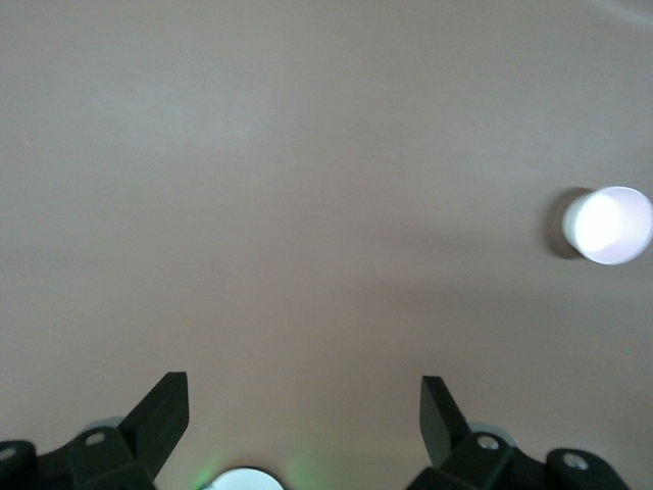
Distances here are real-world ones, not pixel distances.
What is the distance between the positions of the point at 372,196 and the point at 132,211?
0.38 metres

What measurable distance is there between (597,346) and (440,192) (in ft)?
1.29

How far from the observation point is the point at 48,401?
675mm

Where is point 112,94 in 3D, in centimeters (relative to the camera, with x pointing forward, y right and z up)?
(59.2, -32.7, 23.4)

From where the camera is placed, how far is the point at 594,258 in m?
0.61

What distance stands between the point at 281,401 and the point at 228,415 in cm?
9.7

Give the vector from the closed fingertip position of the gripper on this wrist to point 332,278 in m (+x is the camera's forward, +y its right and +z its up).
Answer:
(0.486, 0.014, 0.015)

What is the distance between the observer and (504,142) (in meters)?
0.62

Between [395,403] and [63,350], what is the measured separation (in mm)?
573

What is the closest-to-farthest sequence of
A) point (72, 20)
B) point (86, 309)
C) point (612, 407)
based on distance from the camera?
point (72, 20)
point (86, 309)
point (612, 407)

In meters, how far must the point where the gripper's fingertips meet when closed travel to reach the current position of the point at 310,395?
0.56

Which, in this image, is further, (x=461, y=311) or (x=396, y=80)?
(x=461, y=311)

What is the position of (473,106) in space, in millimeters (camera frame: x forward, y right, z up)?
(608, 223, 221)

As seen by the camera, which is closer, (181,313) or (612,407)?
(181,313)

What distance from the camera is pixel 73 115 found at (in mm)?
595

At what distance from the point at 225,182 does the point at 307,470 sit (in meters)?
0.53

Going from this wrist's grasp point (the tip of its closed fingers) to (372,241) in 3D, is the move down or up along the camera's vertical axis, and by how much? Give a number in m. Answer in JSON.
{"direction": "up", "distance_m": 0.075}

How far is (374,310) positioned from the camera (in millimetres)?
662

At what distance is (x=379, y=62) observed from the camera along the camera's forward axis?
1.947 ft

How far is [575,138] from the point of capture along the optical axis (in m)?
0.62

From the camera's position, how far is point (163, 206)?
62.3 centimetres

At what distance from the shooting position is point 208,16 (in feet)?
1.89

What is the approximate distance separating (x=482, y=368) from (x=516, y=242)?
225 mm

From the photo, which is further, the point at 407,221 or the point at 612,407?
the point at 612,407

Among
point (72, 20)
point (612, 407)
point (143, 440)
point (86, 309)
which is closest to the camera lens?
point (143, 440)

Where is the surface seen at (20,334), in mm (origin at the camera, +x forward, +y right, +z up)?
(653, -515, -141)

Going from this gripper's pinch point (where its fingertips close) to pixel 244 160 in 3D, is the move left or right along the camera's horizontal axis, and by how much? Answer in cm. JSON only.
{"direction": "left", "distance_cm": 12.2}
